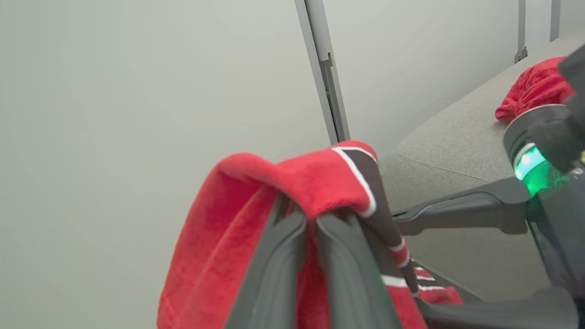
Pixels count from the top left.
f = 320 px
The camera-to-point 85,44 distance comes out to 509 millimetres.
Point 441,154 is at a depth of 516 millimetres.
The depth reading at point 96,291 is 609 millimetres.
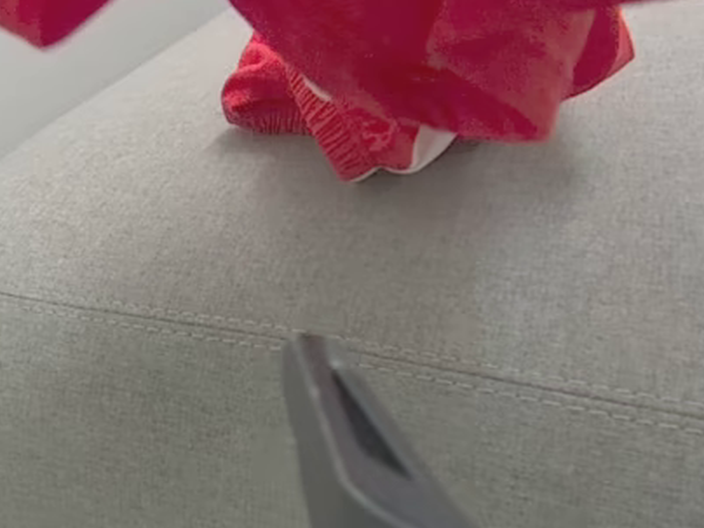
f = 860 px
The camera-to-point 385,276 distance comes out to 338 millimetres.
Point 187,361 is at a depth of 333 millimetres.
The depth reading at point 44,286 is 361 millimetres.
